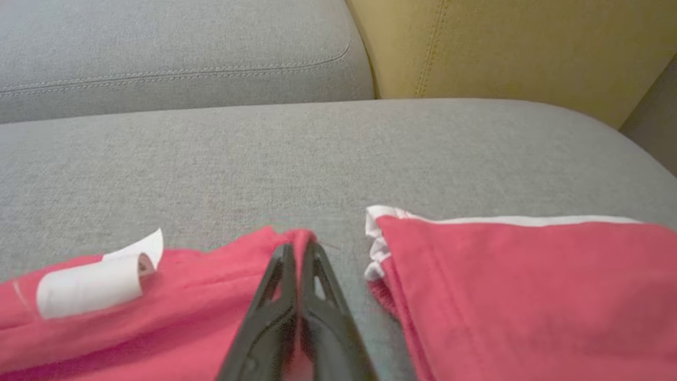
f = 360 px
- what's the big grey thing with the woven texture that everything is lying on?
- It's the seat of a fabric sofa.
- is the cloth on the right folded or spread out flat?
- folded over
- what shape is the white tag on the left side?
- It's a strip curled over into a rounded, roll-like shape.
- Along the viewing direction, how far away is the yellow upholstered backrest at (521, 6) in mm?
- 363 mm.
